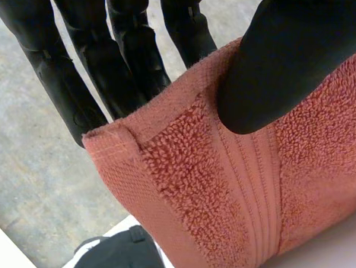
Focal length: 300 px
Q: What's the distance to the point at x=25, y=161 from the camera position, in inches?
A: 23.1 in
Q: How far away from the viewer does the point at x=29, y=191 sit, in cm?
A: 59.3 cm
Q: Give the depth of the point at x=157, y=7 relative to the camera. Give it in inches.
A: 25.2 in
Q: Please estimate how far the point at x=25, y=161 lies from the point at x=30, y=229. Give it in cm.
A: 14.1 cm
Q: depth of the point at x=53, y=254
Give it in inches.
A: 24.3 in
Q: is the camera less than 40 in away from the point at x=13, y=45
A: yes
